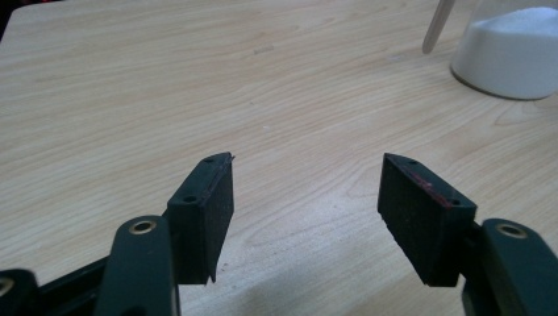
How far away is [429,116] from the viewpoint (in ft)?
0.672

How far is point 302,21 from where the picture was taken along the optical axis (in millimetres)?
336

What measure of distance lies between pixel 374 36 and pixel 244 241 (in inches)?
10.51

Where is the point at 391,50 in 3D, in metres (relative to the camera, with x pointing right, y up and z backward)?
(0.110, 0.106, -0.280)

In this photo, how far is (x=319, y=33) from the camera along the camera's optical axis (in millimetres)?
311

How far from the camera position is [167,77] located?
246 millimetres

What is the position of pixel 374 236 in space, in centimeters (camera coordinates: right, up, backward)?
(4.6, -3.8, -13.8)

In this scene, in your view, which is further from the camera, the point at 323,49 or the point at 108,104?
the point at 323,49

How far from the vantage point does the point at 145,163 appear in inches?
6.82

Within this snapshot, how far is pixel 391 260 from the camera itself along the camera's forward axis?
0.129 metres

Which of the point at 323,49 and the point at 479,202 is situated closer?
the point at 479,202

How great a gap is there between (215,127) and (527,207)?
18.7cm

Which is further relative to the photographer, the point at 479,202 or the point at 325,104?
the point at 325,104

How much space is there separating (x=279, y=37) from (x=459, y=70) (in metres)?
0.174

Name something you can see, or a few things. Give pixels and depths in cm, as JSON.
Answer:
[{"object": "jar", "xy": [513, 53], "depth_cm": 20.0}]

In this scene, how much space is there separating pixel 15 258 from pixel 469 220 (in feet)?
0.596

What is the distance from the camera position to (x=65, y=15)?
0.355 metres

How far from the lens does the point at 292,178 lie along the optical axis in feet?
0.540
